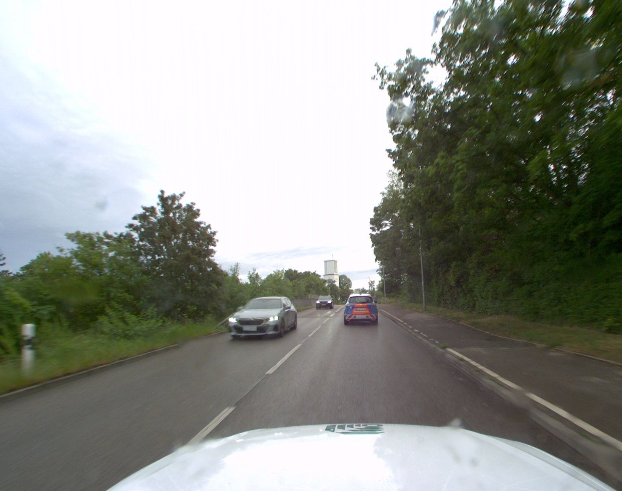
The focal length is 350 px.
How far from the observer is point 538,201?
13073mm

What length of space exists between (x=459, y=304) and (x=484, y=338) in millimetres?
11072

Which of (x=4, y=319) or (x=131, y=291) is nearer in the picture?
(x=4, y=319)

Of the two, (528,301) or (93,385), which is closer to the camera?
(93,385)

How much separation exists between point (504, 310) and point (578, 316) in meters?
4.89

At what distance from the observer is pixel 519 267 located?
13.6 metres

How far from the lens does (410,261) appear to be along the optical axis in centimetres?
2858

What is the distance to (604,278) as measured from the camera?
839 cm

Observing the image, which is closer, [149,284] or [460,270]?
[149,284]

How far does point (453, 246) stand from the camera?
68.2ft

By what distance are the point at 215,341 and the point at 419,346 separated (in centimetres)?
691

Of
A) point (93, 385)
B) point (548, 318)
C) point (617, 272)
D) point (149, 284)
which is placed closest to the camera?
point (93, 385)

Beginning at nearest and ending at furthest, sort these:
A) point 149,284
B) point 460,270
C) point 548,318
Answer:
point 548,318 → point 149,284 → point 460,270

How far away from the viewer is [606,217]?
8.43 m

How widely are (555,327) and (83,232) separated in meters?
17.5

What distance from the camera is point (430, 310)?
21.4 m

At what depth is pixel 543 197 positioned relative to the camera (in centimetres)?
1210

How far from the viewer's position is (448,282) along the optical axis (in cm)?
2172

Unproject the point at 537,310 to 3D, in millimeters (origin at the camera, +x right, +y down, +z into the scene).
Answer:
(7944, 2208, 11313)

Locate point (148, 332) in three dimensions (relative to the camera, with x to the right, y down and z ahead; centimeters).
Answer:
(-500, 272, 1138)

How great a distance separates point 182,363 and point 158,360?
92 centimetres

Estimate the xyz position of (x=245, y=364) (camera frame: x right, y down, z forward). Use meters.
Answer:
(-1.44, 2.66, 7.84)

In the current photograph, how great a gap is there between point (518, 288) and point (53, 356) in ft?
47.4
